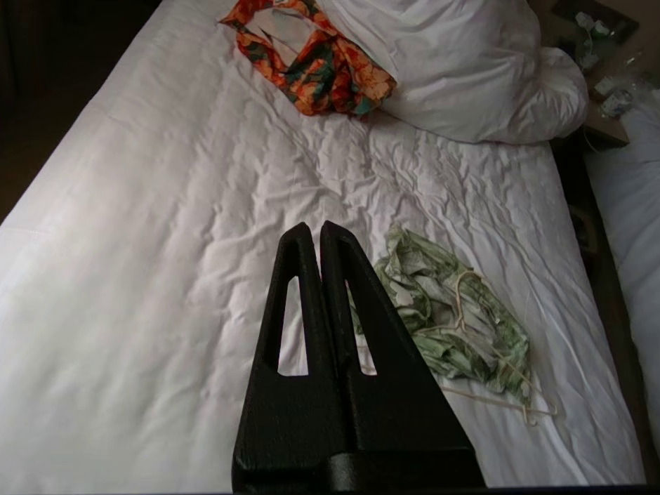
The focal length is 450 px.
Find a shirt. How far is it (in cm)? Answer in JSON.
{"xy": [444, 316], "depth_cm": 78.0}
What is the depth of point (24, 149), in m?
1.441
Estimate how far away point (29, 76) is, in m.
1.495
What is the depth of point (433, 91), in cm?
109.2
